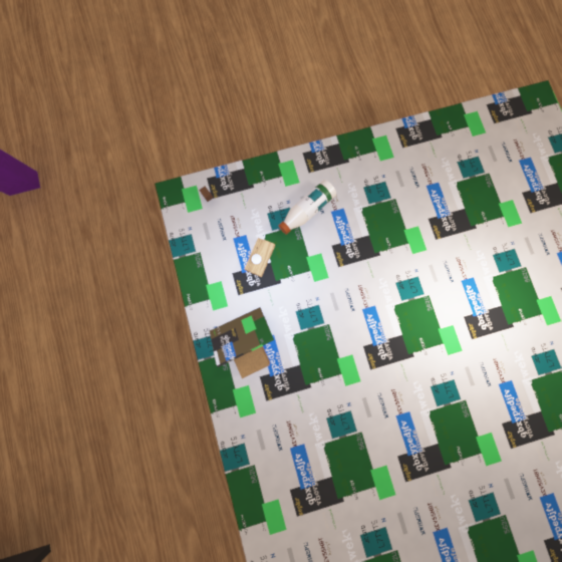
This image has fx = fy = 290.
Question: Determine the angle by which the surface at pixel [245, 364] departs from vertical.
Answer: 90°

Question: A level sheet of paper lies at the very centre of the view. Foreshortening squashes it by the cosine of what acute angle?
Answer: 7°

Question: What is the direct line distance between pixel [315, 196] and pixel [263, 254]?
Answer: 188 mm

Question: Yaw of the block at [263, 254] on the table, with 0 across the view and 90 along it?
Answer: 67°

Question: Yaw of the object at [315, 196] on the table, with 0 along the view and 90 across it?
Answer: 44°

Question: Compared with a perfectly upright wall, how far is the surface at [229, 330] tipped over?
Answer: 50°

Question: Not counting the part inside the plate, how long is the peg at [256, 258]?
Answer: 9 mm

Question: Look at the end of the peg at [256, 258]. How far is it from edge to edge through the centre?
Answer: 22 mm

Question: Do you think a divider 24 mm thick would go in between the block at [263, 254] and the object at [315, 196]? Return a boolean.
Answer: True

